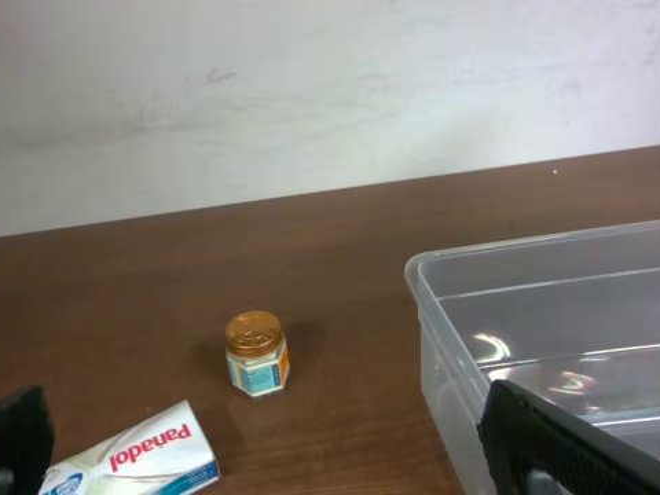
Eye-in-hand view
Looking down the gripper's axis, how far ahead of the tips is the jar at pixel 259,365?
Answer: 0.170m.
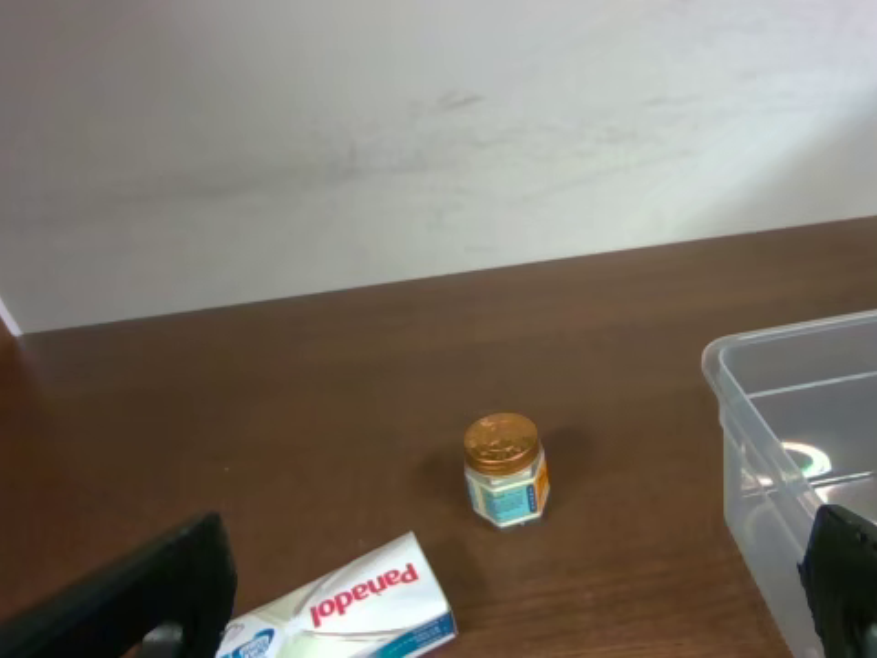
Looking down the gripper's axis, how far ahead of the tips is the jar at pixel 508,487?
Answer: 0.170m.
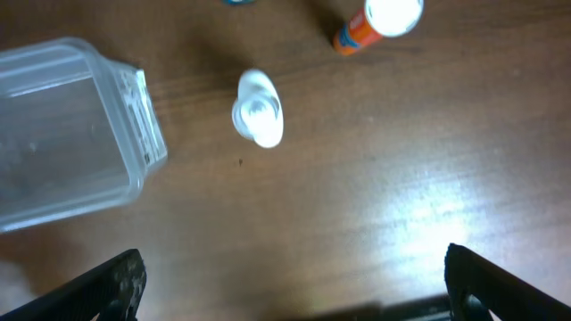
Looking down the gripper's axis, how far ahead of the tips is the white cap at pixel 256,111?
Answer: 0.110m.
